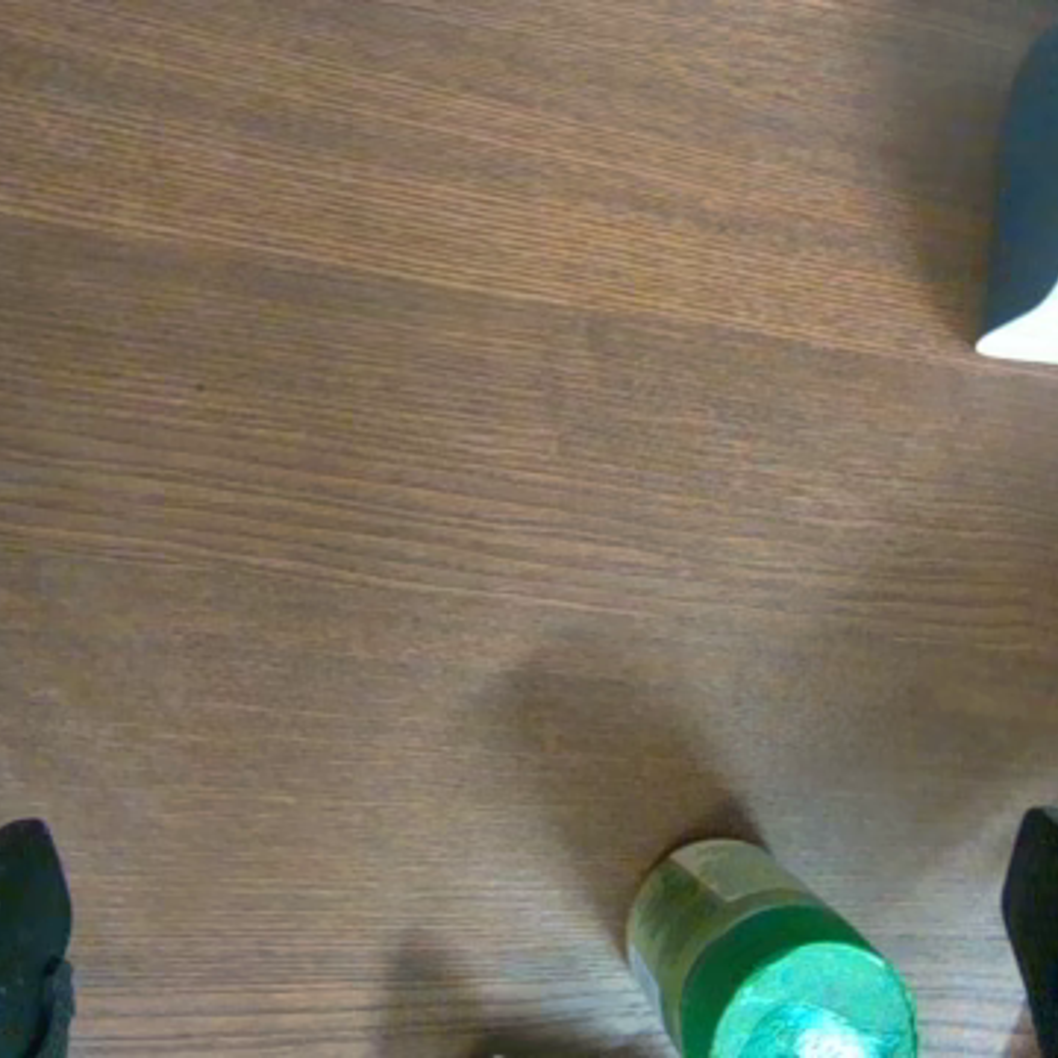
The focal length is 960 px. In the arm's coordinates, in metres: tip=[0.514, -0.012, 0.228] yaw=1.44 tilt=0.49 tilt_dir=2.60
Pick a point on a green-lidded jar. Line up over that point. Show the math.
Green-lidded jar: at (771, 985)
Where the gripper would land: (400, 619)
Error right in the image ≈ 0.101 m
Error up in the image ≈ -0.098 m
Image right, in the arm's axes = (cos(yaw), sin(yaw)) = (cos(1.44), sin(1.44)) = (0.130, 0.991)
Image up, in the arm's axes = (-sin(yaw), cos(yaw)) = (-0.991, 0.130)
Move = error right × image right + error up × image up = 0.101 × (0.130, 0.991) + (-0.098) × (-0.991, 0.130) = (0.110, 0.087) m
New position = tip + move = (0.514, -0.012) + (0.110, 0.087) = (0.624, 0.075) m
Distance to move = √(0.110² + 0.087²) = 0.140 m
Lined up to begin with (within 0.02 m)? 0.140 ≥ 0.02, so no
